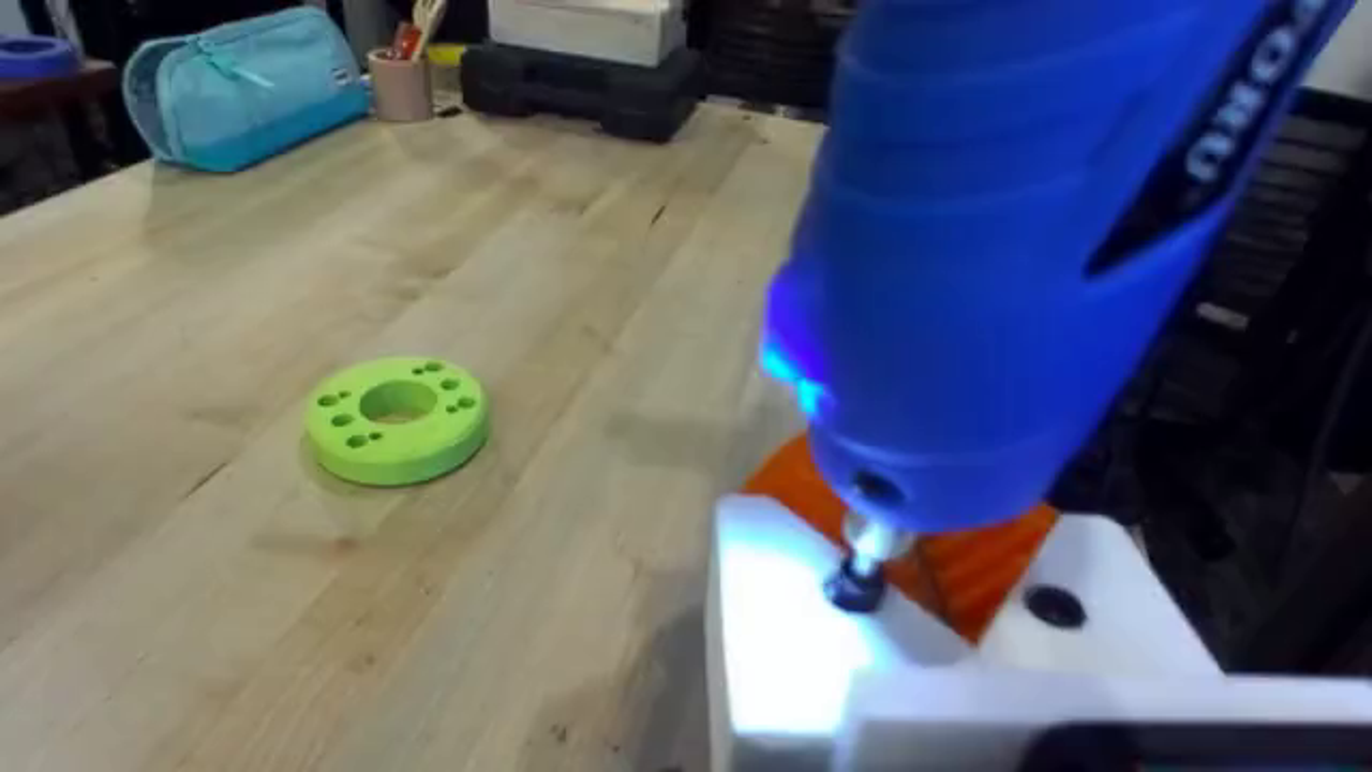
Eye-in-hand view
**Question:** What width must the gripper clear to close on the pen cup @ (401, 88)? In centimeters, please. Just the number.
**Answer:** 5.3

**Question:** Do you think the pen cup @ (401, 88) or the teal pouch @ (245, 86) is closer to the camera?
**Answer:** teal pouch

